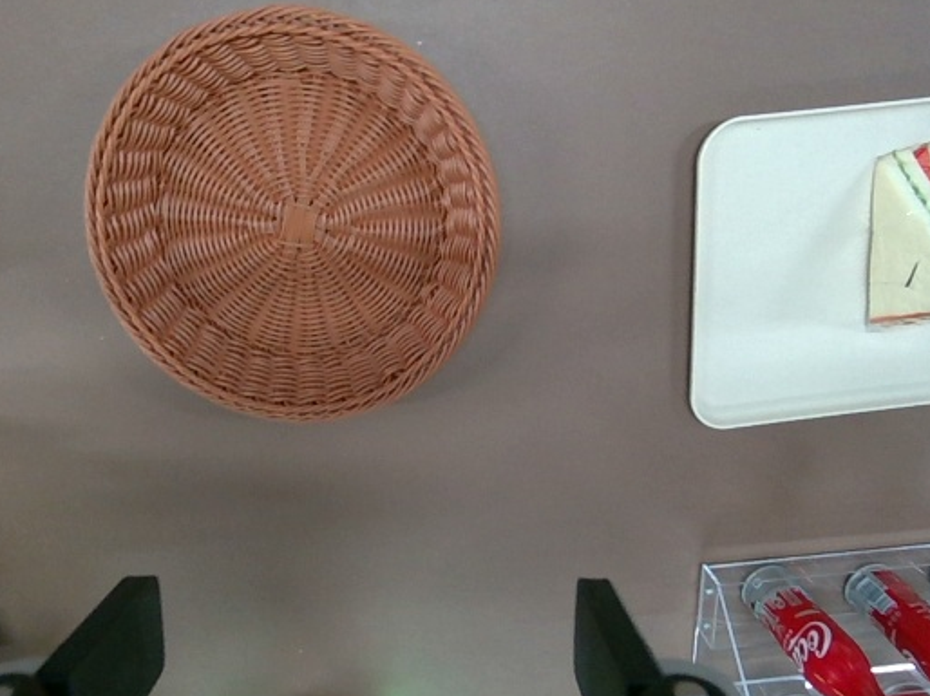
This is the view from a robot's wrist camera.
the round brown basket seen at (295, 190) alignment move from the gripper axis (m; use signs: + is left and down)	(0.084, -0.120)
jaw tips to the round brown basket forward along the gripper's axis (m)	0.388
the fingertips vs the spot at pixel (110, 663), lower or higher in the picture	higher
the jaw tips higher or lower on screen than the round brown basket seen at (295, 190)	lower
